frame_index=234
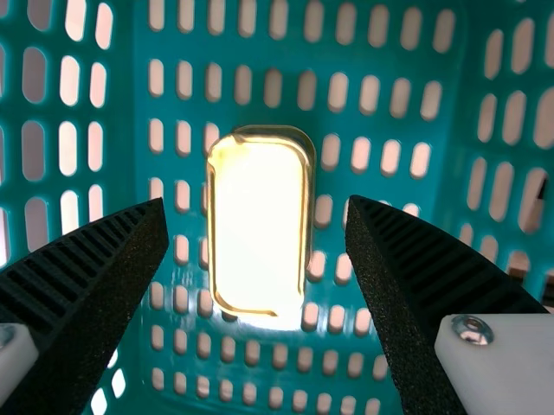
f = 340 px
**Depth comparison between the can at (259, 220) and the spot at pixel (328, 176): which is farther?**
spot at pixel (328, 176)

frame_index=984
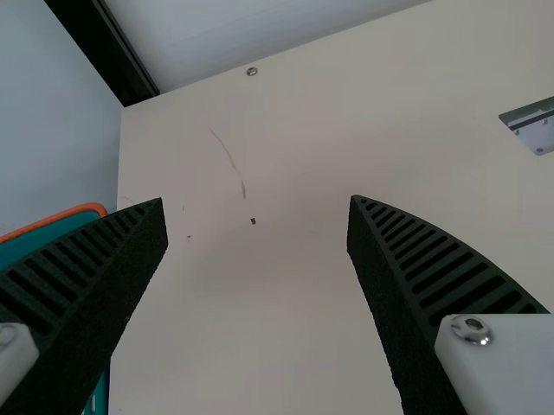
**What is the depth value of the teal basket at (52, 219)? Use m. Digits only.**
0.415

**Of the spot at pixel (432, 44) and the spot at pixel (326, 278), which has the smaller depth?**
spot at pixel (326, 278)

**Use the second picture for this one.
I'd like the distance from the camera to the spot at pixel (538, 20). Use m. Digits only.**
0.352

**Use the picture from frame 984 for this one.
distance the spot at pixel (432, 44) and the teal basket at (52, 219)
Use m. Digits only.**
0.493

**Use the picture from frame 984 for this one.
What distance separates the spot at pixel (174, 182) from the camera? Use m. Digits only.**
0.334

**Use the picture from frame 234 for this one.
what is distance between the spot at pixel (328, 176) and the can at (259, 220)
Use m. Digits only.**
0.063

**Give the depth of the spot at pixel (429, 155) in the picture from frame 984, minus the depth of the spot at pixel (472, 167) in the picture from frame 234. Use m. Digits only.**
0.105

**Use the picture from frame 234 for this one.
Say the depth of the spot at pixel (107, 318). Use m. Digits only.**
0.092

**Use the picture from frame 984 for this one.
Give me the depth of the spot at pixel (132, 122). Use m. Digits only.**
0.406

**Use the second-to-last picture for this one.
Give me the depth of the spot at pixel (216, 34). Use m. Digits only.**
0.194

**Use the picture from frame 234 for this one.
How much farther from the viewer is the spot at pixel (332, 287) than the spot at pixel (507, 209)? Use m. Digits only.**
0.066

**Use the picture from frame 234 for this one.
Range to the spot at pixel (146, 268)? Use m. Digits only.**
0.118

